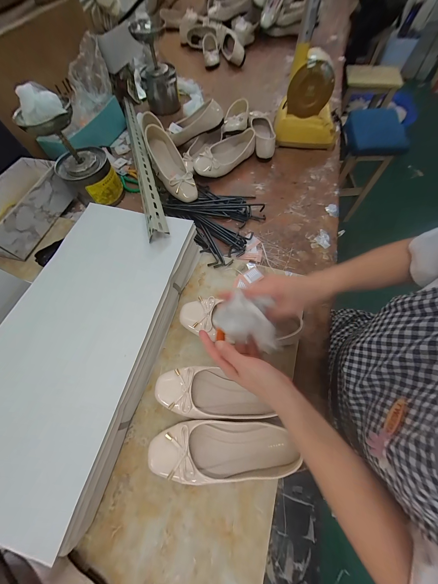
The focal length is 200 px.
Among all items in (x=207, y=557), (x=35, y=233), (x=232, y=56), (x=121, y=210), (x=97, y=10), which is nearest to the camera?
(x=207, y=557)

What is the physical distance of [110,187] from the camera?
22.21 inches

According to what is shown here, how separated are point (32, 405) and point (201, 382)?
0.960 ft

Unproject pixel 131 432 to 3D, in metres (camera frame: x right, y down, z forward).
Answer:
(-0.158, 0.254, 0.357)

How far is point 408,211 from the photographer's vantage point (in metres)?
1.597

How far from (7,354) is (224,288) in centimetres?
43.0

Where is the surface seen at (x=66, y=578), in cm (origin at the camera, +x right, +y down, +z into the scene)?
(-20.4, 38.3, 26.3)

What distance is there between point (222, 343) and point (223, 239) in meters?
0.327

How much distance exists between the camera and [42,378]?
37.2 centimetres

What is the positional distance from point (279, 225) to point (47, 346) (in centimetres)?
62.3

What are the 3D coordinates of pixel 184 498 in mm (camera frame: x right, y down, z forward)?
(-55, 332, 317)

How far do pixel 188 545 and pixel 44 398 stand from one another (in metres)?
0.334

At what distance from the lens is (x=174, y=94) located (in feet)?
2.501

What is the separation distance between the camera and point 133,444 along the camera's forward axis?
0.348m

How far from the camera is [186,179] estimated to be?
56.5 centimetres

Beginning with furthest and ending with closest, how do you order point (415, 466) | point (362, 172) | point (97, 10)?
point (362, 172), point (97, 10), point (415, 466)

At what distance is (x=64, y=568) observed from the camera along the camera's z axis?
0.881ft

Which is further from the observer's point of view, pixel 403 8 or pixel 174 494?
pixel 403 8

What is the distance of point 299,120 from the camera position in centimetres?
61.4

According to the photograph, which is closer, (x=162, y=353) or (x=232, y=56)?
(x=162, y=353)

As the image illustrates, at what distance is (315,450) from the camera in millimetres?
234

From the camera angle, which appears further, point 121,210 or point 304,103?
point 304,103

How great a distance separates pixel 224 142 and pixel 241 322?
2.040 ft
